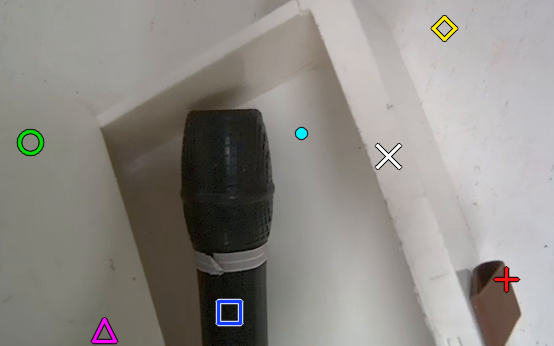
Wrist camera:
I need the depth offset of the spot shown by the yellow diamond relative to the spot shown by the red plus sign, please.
3.2 centimetres
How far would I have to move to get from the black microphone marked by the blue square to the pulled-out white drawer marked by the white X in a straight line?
11.1 centimetres
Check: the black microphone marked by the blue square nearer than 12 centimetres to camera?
no
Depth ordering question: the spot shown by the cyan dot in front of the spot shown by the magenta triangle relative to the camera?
no
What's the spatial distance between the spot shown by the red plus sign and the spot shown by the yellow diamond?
10.8 centimetres
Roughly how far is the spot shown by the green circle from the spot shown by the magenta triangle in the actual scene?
6.0 centimetres
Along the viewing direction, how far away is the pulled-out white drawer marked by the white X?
13.7 centimetres
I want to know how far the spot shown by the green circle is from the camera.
14.1 centimetres
